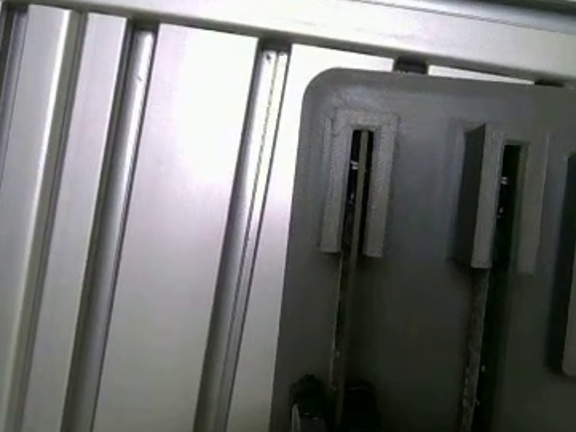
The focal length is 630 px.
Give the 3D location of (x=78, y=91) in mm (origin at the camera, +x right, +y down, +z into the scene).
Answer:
(-62, -37, 184)

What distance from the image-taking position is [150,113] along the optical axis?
0.183m

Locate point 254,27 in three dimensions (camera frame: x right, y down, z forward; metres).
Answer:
(-0.010, -0.054, 0.180)

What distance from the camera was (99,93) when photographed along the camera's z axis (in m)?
0.184

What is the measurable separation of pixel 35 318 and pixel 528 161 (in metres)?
0.146

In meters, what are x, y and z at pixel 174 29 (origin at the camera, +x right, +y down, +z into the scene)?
(-0.033, -0.054, 0.182)

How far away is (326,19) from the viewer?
0.589 ft

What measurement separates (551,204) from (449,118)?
0.118 feet

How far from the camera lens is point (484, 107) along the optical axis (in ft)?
0.563

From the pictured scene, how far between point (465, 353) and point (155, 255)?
92mm

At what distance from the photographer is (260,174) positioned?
0.184m

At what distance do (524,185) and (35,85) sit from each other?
0.140 metres

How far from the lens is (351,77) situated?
0.175m

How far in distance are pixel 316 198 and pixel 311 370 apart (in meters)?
0.048

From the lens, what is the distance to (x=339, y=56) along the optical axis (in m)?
0.180

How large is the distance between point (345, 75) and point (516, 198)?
56 millimetres

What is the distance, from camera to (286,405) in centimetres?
17.8

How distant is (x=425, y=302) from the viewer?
0.566ft
